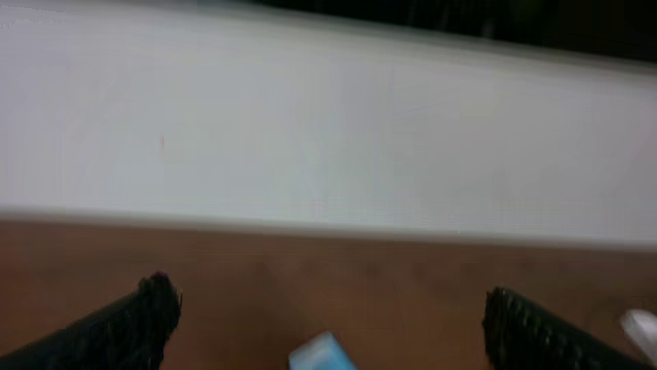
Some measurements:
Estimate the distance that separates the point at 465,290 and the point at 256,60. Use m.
0.529m
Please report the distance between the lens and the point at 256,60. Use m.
0.490m
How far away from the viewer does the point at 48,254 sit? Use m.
0.534m
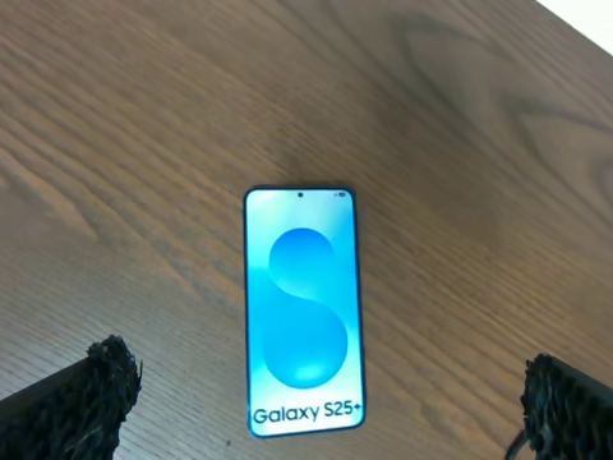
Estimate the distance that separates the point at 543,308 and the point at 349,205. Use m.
0.171m
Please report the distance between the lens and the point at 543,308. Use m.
0.305m
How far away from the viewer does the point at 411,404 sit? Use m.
0.280m
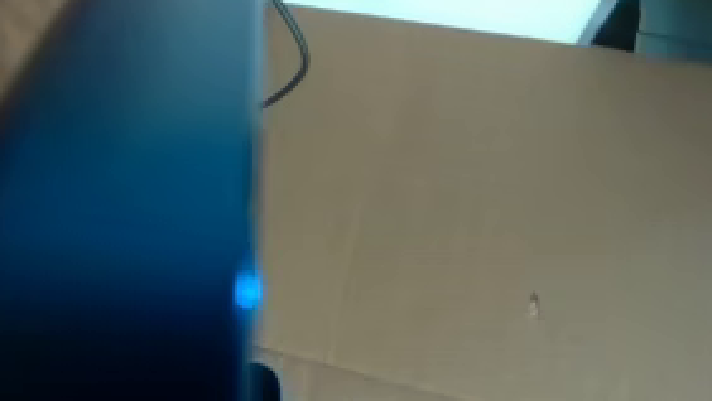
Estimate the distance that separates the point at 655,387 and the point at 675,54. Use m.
0.357m
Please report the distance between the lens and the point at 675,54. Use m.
0.958m
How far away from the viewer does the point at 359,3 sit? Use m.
0.978m
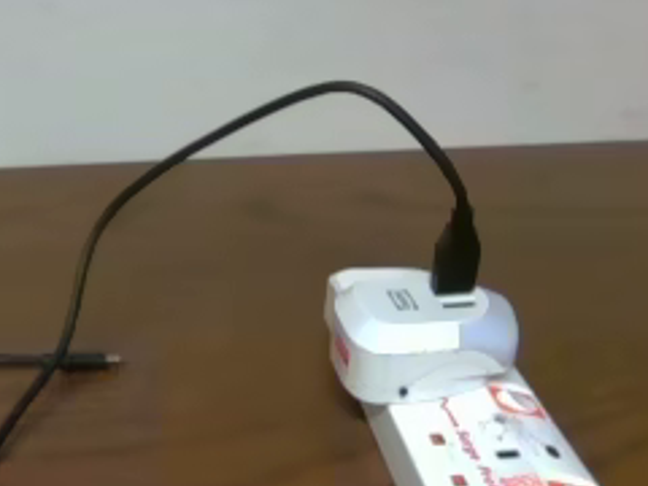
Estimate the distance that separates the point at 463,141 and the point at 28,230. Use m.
0.316m
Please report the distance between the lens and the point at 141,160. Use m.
0.604m
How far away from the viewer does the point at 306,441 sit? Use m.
0.363m
